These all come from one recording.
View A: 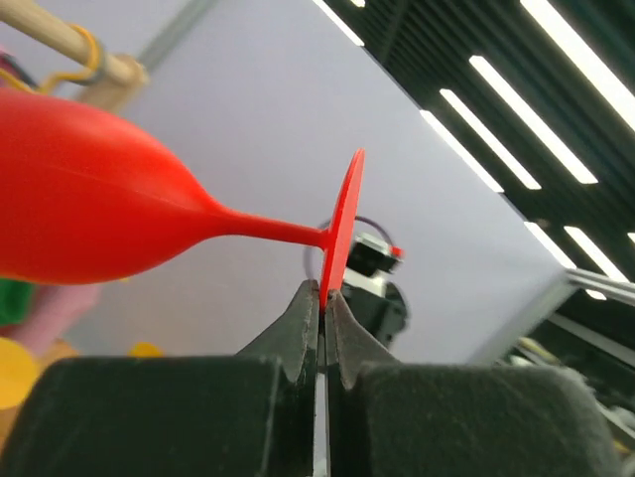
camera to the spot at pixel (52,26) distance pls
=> 35.7 cm
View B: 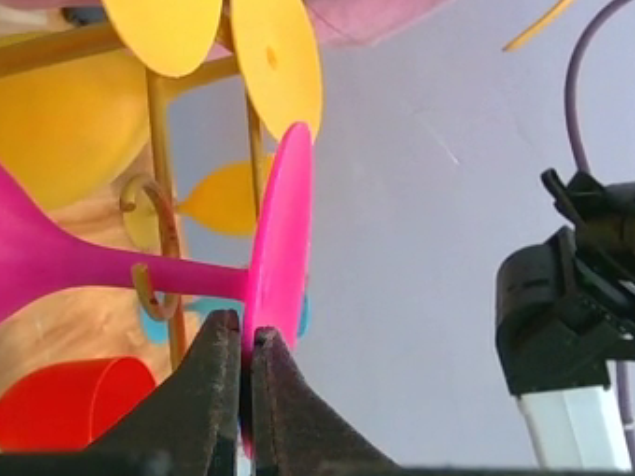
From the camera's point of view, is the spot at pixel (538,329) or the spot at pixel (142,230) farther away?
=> the spot at pixel (142,230)
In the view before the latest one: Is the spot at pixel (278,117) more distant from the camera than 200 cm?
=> no
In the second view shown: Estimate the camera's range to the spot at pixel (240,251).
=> 93.0 cm
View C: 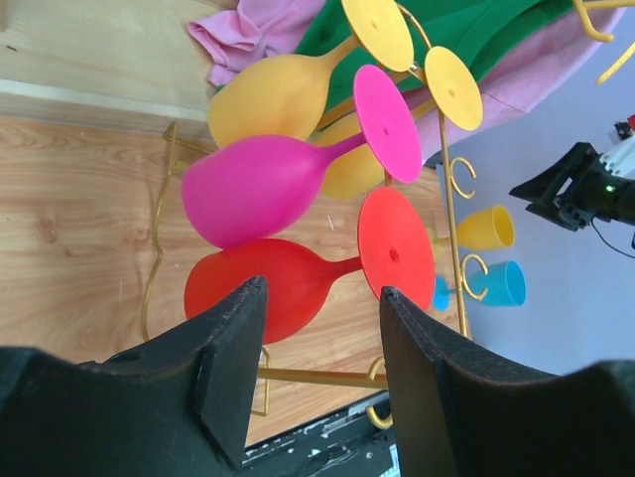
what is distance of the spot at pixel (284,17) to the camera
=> 61.5 cm
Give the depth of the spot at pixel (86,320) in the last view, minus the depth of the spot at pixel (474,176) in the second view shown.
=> -42.8 cm
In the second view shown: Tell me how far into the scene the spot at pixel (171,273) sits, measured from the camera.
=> 13.4 cm
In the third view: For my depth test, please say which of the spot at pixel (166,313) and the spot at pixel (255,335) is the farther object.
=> the spot at pixel (166,313)
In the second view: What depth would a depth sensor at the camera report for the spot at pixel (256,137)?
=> 26.1 cm
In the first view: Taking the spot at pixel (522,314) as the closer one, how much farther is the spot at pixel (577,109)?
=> 137.2 cm
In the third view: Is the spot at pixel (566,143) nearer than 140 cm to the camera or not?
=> yes
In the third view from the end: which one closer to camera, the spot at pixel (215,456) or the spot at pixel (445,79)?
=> the spot at pixel (215,456)
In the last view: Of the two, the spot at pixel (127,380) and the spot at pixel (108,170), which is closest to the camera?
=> the spot at pixel (127,380)
